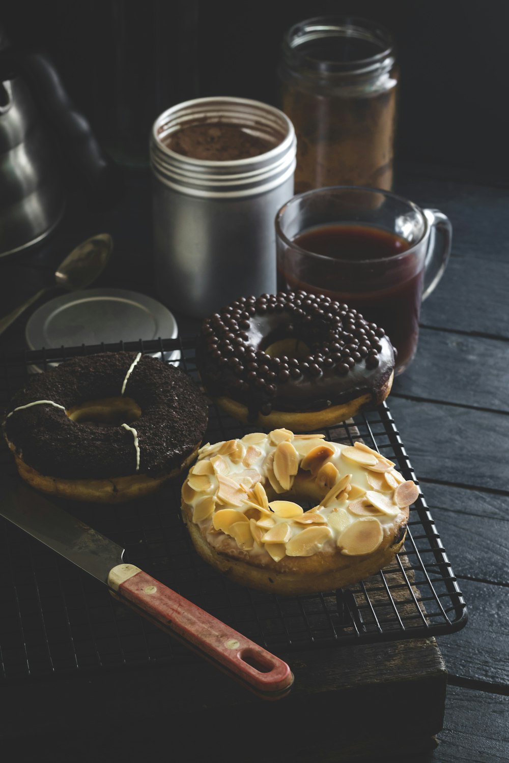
Give the depth of the jar lid relative to the camera. No need to be exact. Answer: The depth is 0.71 m.
What's the distance to point [346, 399] from the camera position? No need to be exact. Answer: Around 0.60 m.
Distance from camera to the metal canister at [218, 207] minus distance to the almond flaked donut at [275, 520]: what is it? No need to be exact. Answer: 0.14 m behind.
